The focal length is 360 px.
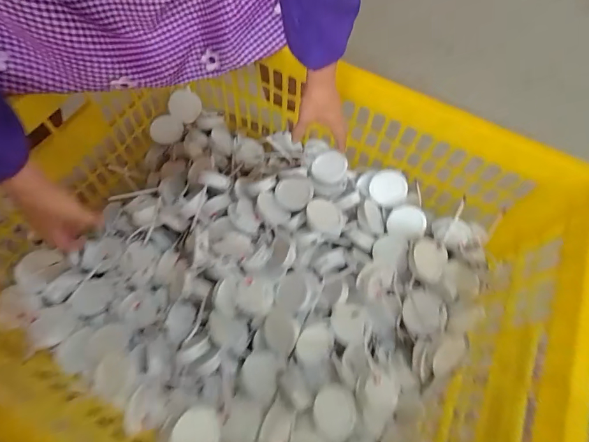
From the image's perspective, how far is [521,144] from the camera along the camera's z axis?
1.691ft

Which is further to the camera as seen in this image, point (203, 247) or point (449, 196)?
point (449, 196)

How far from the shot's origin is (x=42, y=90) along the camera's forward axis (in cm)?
51.8

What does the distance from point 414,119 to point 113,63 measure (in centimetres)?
47.2

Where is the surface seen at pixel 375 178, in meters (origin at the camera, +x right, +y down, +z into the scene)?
(0.164, -0.087, 0.726)

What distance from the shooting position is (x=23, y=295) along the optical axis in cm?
63.0

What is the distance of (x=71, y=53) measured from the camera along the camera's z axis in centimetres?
47.3

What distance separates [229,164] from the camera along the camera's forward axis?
2.652 feet

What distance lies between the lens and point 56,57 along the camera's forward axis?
1.566 ft

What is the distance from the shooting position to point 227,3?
52.2cm

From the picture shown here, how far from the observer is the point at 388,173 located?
2.352ft

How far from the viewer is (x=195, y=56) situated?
1.947 feet

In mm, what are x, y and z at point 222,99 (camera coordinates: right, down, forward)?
(-162, -276, 798)

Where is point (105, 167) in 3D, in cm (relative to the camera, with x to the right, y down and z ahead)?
(-39.4, -11.4, 74.5)

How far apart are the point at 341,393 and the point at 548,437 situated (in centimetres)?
31.4

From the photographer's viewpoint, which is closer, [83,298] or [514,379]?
[514,379]

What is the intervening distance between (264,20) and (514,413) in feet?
2.14

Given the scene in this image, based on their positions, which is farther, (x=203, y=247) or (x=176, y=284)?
(x=176, y=284)

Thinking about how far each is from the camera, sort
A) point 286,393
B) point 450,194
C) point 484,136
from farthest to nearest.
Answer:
point 450,194 > point 286,393 > point 484,136

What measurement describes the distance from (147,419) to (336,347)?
1.058 feet

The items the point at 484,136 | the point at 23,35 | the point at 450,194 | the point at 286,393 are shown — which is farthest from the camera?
the point at 450,194

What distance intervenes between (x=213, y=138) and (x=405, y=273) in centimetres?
49.9

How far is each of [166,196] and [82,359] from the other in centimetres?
32.7
